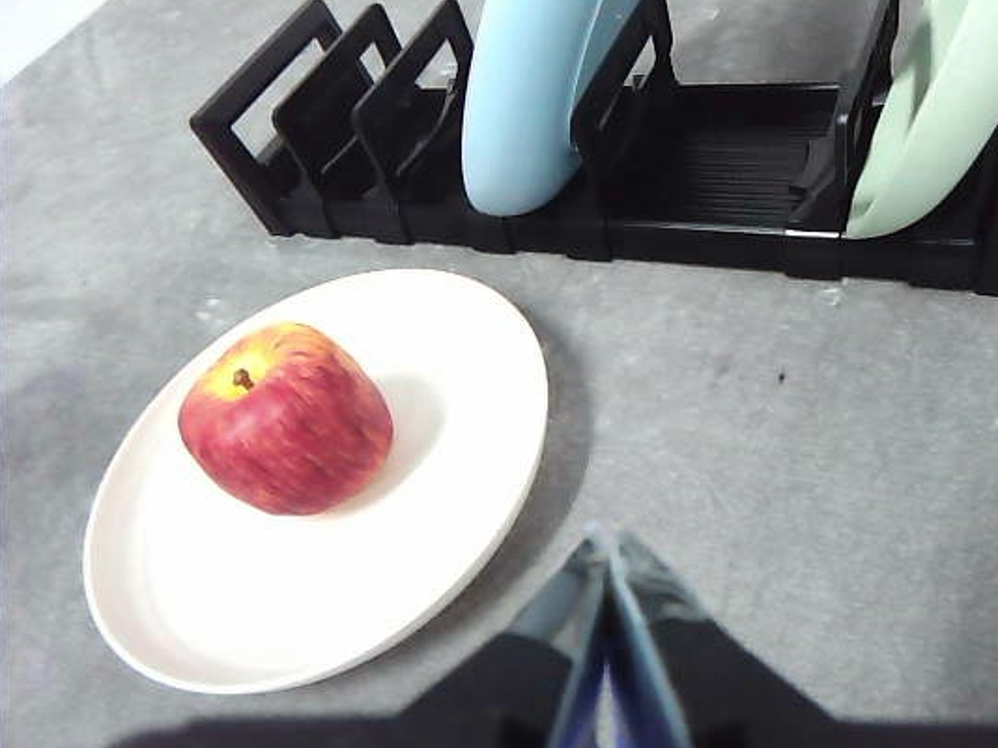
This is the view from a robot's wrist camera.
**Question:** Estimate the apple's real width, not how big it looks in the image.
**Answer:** The apple measures 7.3 cm across.

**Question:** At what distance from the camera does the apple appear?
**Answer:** The camera sees the apple at a depth of 30.6 cm.

